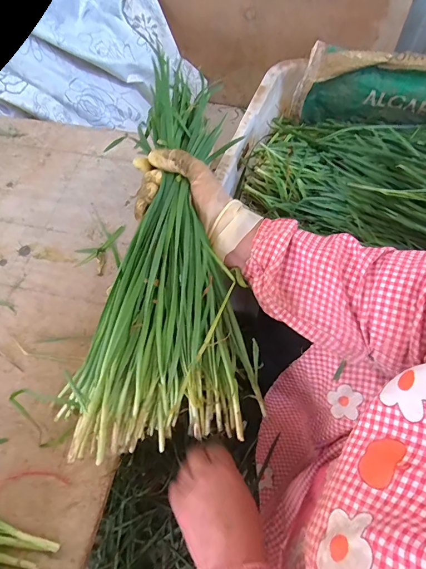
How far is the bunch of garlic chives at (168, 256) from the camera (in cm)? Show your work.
Opposite edges: (158, 52), (200, 437)
Real size: about 39.0 cm
Apparent size = sqrt((200 - 158)^2 + (437 - 52)^2) = 387 px
Focal length: about 350 px
Distance = focal length * real size / apparent size = 350 * 39.0 / 387 = 35.3 cm
